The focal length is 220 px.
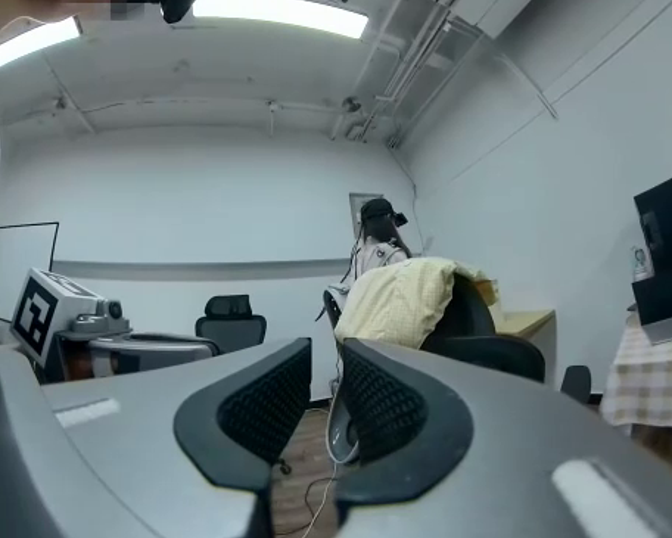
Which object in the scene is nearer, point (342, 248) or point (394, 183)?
point (342, 248)

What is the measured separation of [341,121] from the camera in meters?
2.25

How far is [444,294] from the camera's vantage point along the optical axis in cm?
36.4

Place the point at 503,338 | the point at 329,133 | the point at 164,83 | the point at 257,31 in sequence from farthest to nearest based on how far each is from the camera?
1. the point at 329,133
2. the point at 164,83
3. the point at 257,31
4. the point at 503,338

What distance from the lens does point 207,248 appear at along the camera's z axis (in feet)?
6.44

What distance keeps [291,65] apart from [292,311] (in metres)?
2.55

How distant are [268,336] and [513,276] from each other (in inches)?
89.90

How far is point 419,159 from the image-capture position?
2.55 metres

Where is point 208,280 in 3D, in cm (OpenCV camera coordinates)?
(-123.1, 14.4, 199.4)

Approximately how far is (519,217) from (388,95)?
183.1 centimetres

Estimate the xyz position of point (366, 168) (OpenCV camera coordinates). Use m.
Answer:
(0.392, -1.252, 2.603)

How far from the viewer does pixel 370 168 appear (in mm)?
2621

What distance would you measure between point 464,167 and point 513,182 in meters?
0.57

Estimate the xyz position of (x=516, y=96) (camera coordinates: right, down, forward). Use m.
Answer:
(1.556, -1.364, 1.226)

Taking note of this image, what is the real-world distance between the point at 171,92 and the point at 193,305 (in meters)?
2.35

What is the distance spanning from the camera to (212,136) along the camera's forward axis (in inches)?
81.93

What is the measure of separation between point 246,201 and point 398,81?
2078 millimetres

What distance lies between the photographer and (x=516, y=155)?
1.42m

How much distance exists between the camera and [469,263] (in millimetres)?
2107

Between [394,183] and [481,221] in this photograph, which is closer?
[481,221]

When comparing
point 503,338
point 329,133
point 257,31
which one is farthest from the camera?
point 329,133

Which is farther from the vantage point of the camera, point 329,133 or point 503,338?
point 329,133

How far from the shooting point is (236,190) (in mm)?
2104
